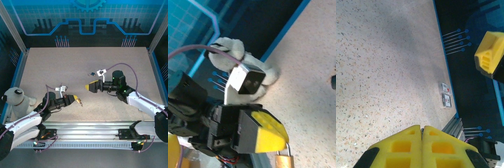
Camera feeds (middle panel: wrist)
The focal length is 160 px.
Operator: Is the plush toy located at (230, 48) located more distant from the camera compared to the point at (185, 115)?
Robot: Yes
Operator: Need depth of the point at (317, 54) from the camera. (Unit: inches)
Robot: 17.0 inches
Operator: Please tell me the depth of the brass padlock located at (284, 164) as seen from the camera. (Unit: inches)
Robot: 7.7 inches
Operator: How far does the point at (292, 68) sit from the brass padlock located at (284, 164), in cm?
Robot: 33.6 centimetres
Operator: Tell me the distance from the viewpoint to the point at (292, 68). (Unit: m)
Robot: 0.488 metres
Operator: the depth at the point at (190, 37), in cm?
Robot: 63.3 centimetres
